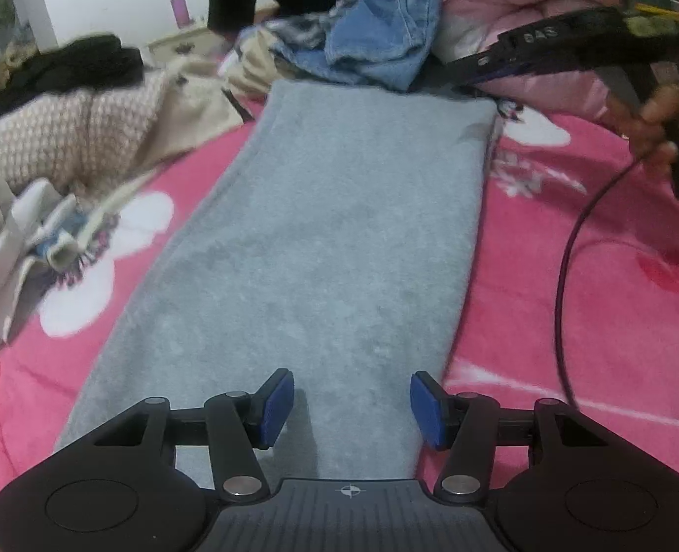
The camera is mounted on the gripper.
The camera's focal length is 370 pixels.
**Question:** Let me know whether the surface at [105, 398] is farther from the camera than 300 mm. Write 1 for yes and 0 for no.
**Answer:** 0

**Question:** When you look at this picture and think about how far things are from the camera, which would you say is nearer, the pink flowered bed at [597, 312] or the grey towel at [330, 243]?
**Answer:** the pink flowered bed

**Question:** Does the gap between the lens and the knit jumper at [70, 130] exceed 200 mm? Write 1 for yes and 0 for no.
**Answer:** 1

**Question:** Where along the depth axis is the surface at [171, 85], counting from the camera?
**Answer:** around 387 mm

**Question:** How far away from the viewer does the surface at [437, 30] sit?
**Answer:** around 346 mm

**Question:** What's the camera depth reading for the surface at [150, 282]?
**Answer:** around 227 mm

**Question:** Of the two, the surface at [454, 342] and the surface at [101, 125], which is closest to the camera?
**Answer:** the surface at [454, 342]

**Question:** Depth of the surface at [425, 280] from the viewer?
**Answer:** around 200 mm

